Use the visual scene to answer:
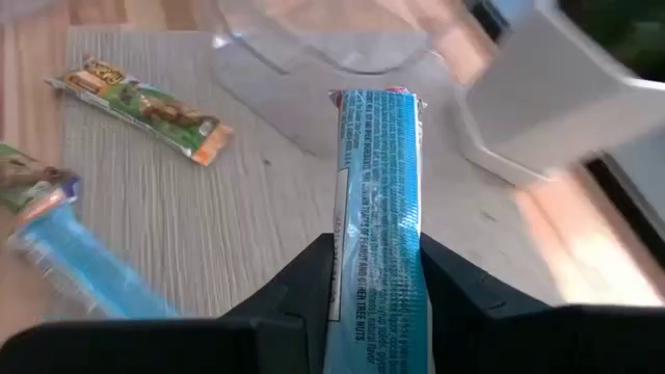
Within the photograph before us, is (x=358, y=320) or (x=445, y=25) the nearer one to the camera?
(x=358, y=320)

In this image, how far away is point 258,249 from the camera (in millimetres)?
237

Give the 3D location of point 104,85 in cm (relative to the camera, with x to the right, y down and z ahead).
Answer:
(-18.0, -7.9, 25.8)

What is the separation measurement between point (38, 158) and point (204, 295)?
152mm

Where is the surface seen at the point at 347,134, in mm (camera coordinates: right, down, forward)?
(3, -18, 114)

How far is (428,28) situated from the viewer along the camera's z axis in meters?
0.412

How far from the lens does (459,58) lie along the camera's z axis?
0.397 m

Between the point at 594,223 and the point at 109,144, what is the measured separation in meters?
0.428

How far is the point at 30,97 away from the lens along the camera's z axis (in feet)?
0.823

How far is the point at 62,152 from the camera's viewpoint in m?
0.237

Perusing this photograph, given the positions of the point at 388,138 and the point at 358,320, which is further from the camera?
the point at 388,138

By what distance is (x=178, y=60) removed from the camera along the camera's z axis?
0.300 m

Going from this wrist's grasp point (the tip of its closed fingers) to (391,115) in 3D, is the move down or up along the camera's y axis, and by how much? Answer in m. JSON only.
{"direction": "up", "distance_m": 0.044}

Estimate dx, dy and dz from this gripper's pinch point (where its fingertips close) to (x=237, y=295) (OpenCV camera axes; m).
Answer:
(-0.076, 0.051, 0.110)

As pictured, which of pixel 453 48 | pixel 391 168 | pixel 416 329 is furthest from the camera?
pixel 453 48

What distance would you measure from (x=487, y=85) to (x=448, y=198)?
105mm

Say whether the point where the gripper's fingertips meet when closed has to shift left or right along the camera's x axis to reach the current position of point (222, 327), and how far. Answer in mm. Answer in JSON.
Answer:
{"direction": "left", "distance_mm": 23}

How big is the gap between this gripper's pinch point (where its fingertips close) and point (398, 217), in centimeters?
1.6

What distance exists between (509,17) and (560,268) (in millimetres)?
342

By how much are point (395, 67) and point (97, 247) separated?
0.310 m

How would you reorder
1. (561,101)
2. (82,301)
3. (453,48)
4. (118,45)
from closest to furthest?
(82,301)
(561,101)
(118,45)
(453,48)

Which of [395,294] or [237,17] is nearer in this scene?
[395,294]

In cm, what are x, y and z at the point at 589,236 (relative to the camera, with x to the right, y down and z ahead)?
(23.5, 4.5, 31.3)

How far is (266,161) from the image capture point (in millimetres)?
272

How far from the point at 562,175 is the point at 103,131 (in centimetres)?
41.8

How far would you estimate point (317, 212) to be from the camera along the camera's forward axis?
261 millimetres

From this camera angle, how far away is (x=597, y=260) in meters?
0.302
